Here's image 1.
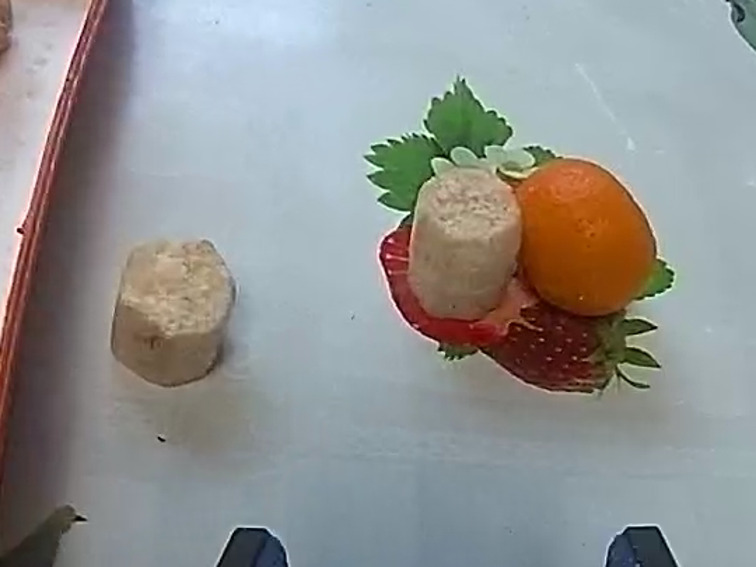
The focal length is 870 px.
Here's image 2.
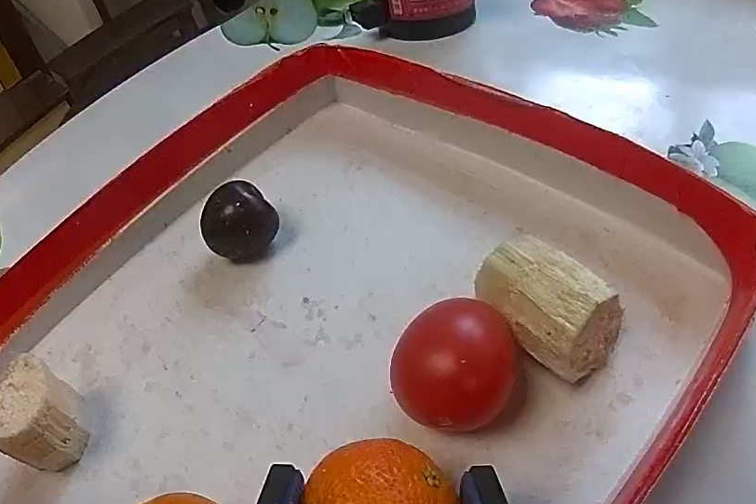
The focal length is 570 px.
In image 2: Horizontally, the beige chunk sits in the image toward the right.
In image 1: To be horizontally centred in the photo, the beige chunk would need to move right.
